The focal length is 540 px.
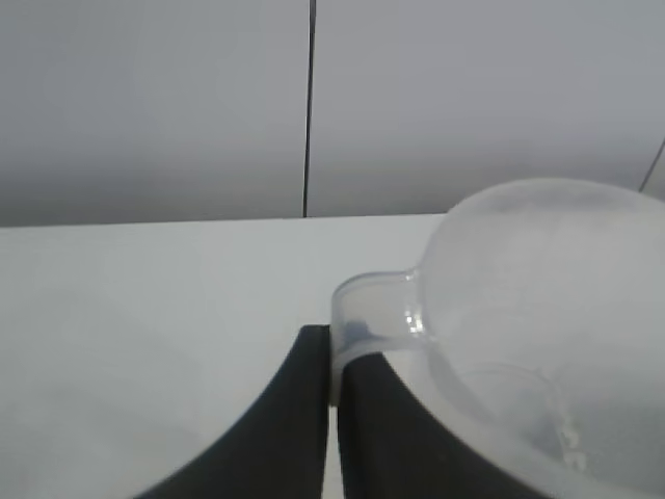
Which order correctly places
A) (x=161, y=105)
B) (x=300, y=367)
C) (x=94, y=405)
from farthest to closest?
1. (x=161, y=105)
2. (x=94, y=405)
3. (x=300, y=367)

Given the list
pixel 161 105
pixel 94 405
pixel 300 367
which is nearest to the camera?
pixel 300 367

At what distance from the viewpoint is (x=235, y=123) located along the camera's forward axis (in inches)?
19.91

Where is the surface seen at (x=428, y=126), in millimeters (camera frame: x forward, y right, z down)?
(543, 90, -110)

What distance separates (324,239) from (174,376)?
0.593 ft

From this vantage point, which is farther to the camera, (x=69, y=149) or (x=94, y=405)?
(x=69, y=149)

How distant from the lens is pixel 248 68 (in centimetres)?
47.0

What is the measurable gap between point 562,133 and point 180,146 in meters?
0.40

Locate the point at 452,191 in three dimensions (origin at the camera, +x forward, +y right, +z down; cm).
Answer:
(60.6, 12.8, -4.9)

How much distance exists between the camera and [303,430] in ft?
0.25

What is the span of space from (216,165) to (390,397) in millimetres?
476

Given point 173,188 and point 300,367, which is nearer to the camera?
point 300,367

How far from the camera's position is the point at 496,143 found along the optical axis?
570 mm

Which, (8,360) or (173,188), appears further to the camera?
(173,188)

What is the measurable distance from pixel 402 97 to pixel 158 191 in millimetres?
262

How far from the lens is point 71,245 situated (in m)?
0.44

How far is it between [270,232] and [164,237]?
90 millimetres

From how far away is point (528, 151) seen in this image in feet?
1.91

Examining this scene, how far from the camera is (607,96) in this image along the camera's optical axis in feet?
1.80

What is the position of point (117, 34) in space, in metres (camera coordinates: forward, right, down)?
(0.439, -0.180, -0.163)

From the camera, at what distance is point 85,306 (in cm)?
39.0

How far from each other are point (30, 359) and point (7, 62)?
252 mm

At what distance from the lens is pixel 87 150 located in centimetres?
50.9
